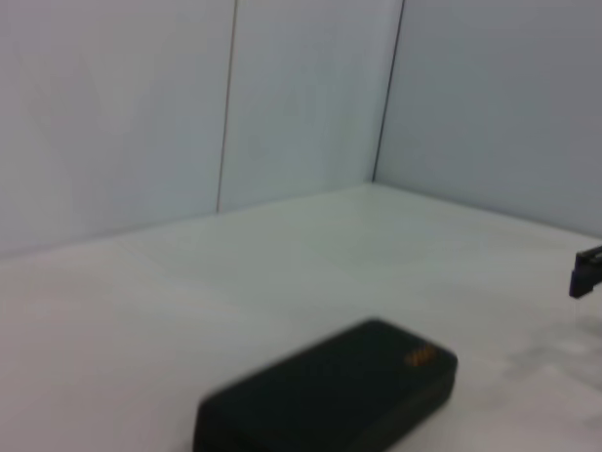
How far from the camera would you say the point at (230,343) is? Measure in cm.
Answer: 39.5 cm
How far from the camera would you say the point at (215,324) is? Measure in cm.
Answer: 41.6 cm
How far from the camera would you say the point at (53,35) is? Measure in cm.
Answer: 46.2 cm
How far from the camera would you say the point at (458,185) is? Measure in cm.
Answer: 93.0 cm
How far from the camera would you say the point at (139,16) is? Measure in cm.
Answer: 52.3 cm
